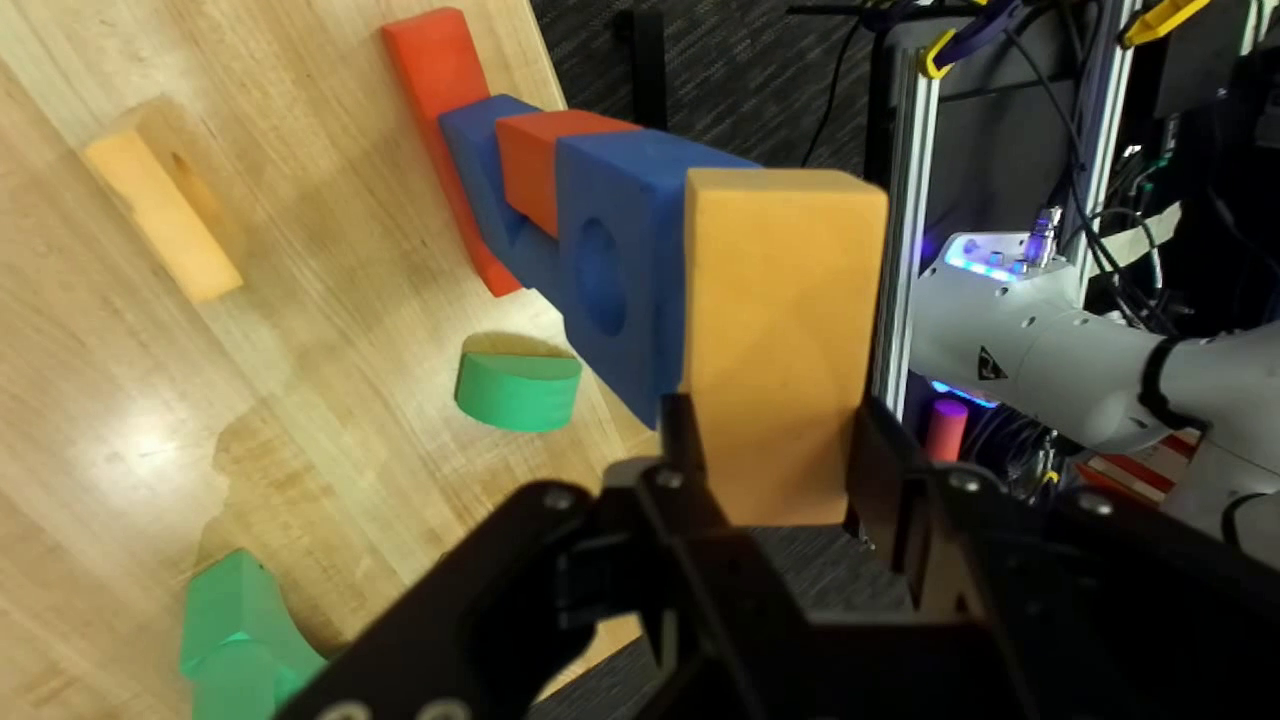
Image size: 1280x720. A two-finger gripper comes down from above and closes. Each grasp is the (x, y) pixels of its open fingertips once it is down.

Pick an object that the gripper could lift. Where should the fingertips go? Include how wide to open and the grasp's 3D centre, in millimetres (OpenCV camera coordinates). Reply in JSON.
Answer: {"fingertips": [[120, 227], [221, 181]], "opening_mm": 47, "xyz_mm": [-214, -71, 335]}

